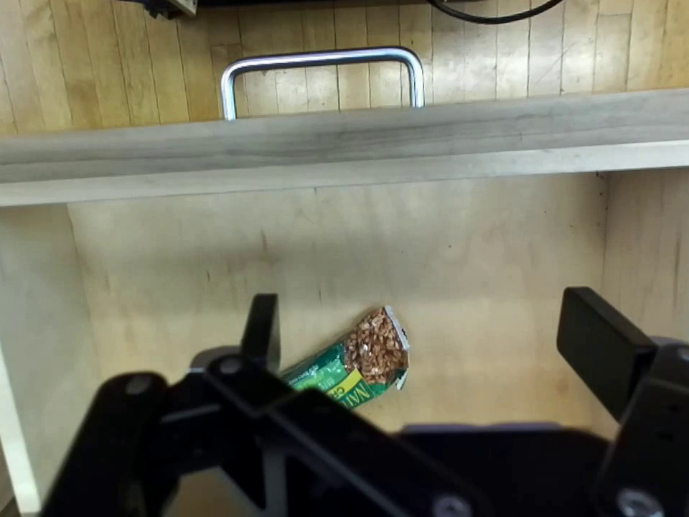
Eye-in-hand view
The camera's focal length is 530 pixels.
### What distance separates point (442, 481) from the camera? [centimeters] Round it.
Roughly 8 cm from the viewpoint.

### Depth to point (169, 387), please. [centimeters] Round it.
Looks like 11 cm.

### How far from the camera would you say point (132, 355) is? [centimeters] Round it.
It's about 37 cm away.

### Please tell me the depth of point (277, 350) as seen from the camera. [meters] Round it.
Depth: 0.15 m.

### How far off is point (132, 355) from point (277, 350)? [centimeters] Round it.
Estimated: 26 cm.

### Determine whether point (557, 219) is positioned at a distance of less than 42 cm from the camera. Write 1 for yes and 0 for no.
1

